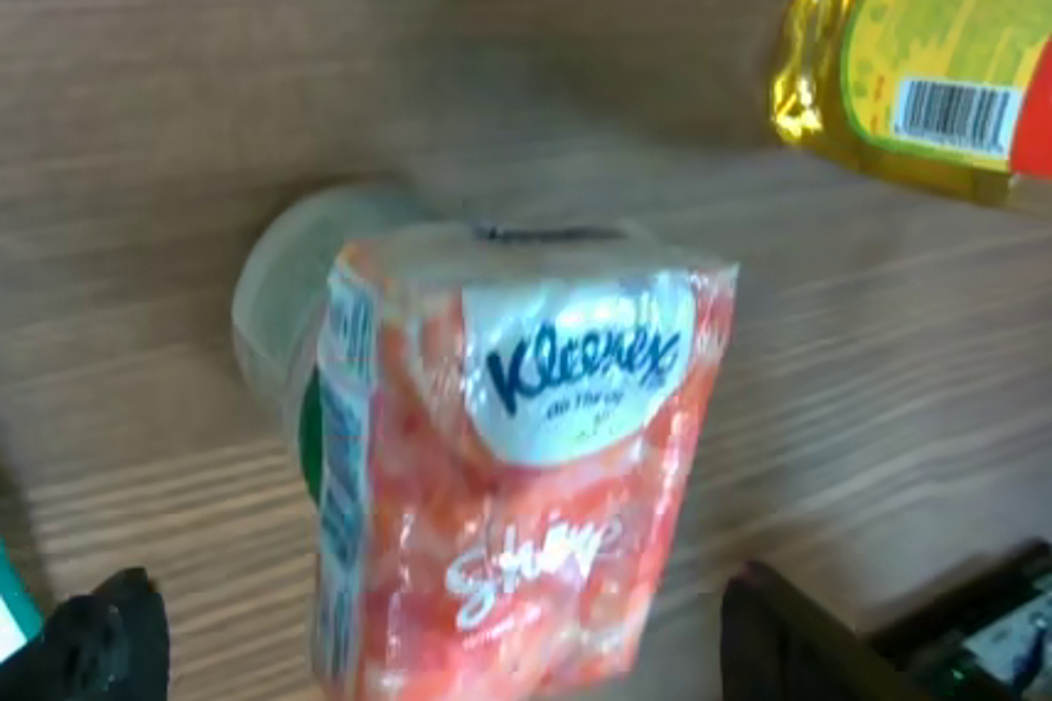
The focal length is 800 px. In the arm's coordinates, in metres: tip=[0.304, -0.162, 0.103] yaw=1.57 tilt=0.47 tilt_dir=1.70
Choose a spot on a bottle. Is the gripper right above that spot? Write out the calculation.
Bottle: pixel (1016, 77)
Going straight down, the gripper lands at: (264, 334)
Offset right in the picture ≈ 0.167 m
Offset up in the picture ≈ 0.052 m
Picture right, in the arm's axes = (cos(yaw), sin(yaw)) = (cos(1.57), sin(1.57)) = (0.001, 1.000)
Picture up, in the arm's axes = (-sin(yaw), cos(yaw)) = (-1.000, 0.001)
Move = offset right × picture right + offset up × picture up = 0.167 × (0.001, 1.000) + 0.052 × (-1.000, 0.001) = (-0.052, 0.167) m
Target = tip + move = (0.304, -0.162) + (-0.052, 0.167) = (0.252, 0.005) m
Length of the move = √((-0.052)² + 0.167²) = 0.175 m
Lined up (within 0.02 m)? 0.175 ≥ 0.02, so no
